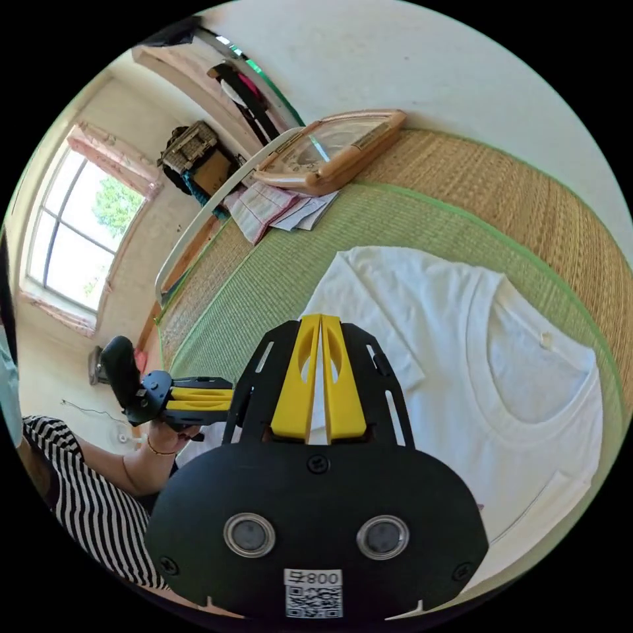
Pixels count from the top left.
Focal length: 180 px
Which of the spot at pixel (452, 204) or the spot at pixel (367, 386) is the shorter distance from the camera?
The spot at pixel (367, 386)
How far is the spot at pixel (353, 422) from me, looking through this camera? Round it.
Around 0.06 meters
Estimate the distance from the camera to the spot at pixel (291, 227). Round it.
Around 0.36 meters
